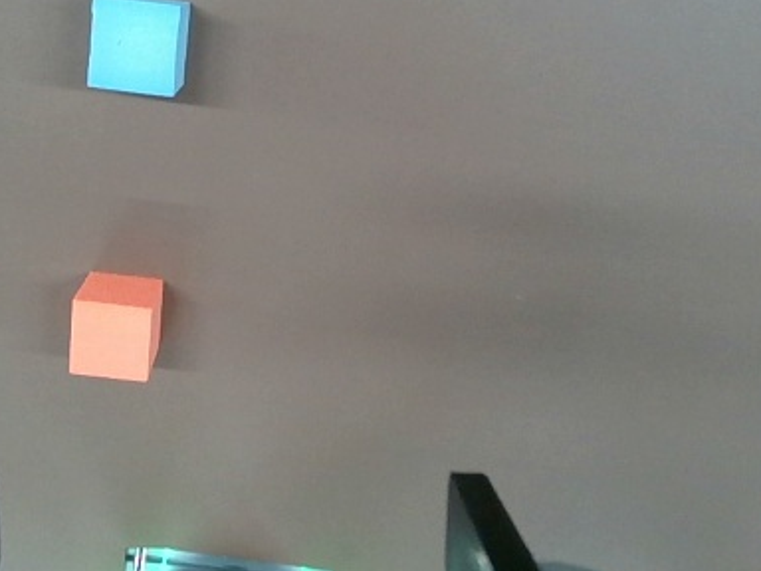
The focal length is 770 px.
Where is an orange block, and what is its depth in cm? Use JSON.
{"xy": [113, 340], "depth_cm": 58.0}
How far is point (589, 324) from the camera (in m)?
0.641
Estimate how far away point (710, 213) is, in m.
0.612
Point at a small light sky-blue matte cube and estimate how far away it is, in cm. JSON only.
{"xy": [137, 28], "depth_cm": 51.4}
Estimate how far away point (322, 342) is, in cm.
64.5
